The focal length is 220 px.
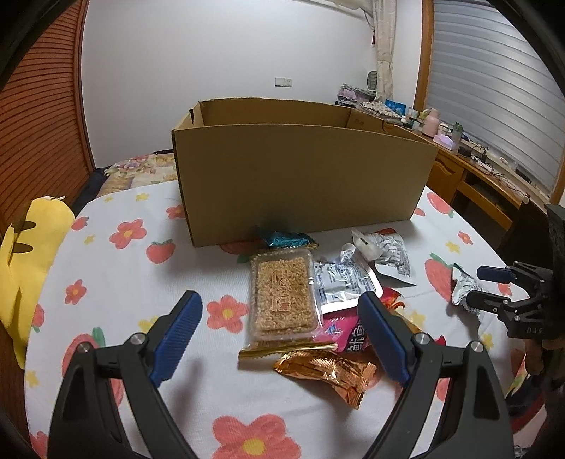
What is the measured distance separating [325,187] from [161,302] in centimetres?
18.6

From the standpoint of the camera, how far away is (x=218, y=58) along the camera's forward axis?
1342 mm

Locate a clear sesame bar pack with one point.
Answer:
(282, 296)

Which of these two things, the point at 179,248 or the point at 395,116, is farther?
the point at 395,116

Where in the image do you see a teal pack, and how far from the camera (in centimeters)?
(286,240), 20.1 centimeters

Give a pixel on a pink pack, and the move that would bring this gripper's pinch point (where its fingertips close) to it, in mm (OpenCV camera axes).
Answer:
[342, 332], offset (49, 42, 23)

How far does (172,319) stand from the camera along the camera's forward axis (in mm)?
81

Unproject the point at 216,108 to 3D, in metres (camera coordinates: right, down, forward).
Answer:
(-0.110, -0.216, 0.316)

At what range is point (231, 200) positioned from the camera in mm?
188

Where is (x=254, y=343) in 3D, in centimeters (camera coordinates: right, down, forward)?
(-1.7, 7.1, 12.9)

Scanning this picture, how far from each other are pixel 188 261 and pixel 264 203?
9.4 centimetres

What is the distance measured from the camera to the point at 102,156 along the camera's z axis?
1455 millimetres

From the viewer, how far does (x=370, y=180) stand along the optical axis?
0.22 metres

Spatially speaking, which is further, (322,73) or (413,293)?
(322,73)

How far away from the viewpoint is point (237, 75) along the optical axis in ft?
4.95

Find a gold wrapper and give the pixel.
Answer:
(328, 370)

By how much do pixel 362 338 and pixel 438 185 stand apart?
1.44 meters

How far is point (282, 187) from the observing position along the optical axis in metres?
0.19

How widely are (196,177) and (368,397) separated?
0.21m

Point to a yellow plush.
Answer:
[25, 247]

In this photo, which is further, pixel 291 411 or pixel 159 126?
pixel 159 126

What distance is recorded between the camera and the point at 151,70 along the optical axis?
1.18 m

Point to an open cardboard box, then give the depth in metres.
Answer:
(300,176), 0.190 metres
